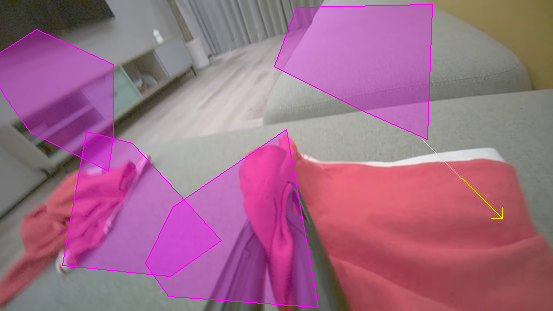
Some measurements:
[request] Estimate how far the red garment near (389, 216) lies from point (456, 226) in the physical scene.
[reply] The 3D distance between point (456, 226) and the red garment near (389, 216) comes to 38 mm.
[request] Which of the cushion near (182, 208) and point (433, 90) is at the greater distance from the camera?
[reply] Of the cushion near (182, 208) and point (433, 90), the camera is farther from point (433, 90).
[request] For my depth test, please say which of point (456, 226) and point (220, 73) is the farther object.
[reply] Of point (456, 226) and point (220, 73), the one farther from the camera is point (220, 73).
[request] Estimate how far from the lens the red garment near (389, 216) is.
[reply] In this image, the depth of the red garment near (389, 216) is roughly 138 mm.
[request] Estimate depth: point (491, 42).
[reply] The depth of point (491, 42) is 424 mm.
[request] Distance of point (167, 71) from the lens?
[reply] From the lens, point (167, 71) is about 2407 mm away.
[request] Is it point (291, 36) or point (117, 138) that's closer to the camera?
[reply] Of the two, point (291, 36) and point (117, 138), the one nearest the camera is point (117, 138).
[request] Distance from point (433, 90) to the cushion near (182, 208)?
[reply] The cushion near (182, 208) and point (433, 90) are 483 mm apart.
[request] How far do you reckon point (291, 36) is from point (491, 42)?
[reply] Taking depth into account, point (291, 36) and point (491, 42) are 2850 mm apart.
